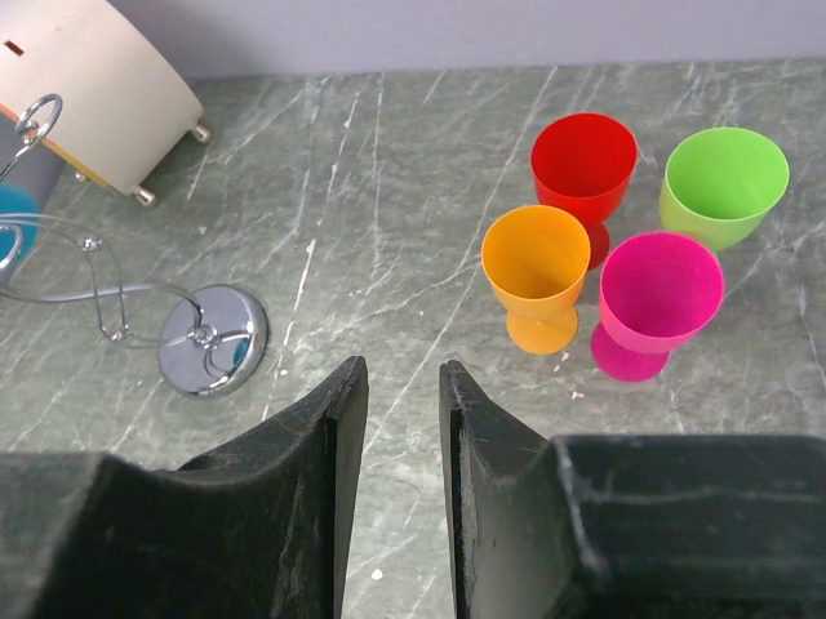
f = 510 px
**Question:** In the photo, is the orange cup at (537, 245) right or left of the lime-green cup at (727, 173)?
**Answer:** Left

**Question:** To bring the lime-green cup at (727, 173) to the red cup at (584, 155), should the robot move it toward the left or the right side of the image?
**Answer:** Left

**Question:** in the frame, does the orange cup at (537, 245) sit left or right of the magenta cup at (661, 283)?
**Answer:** Left

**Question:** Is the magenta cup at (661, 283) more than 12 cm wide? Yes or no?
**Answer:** No

